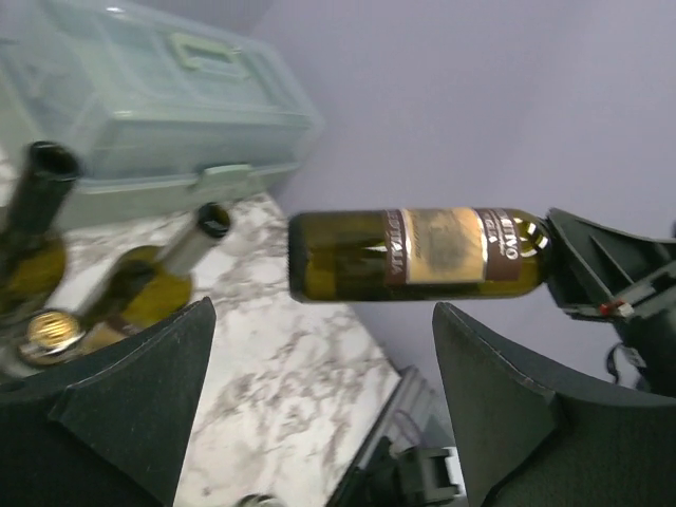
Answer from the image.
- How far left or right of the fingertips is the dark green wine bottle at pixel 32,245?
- left 8 inches
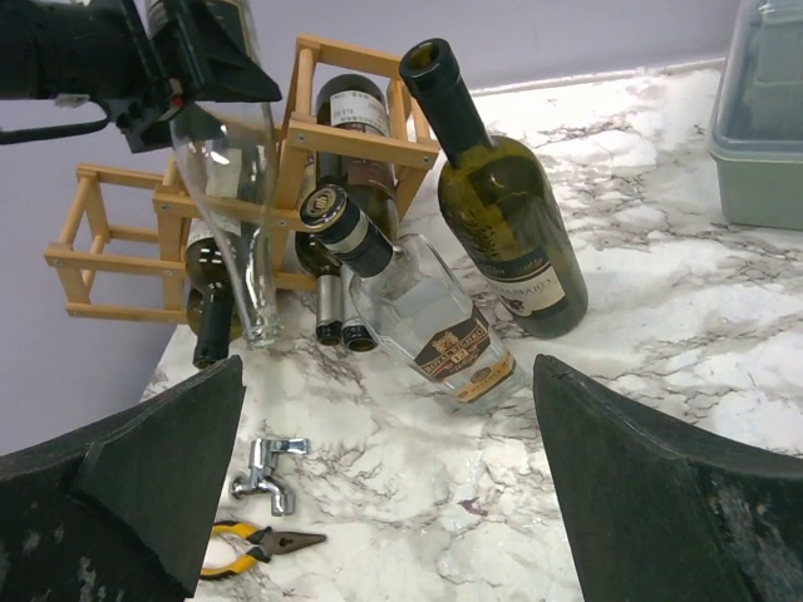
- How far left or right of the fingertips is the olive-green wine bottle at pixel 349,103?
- left 2 inches
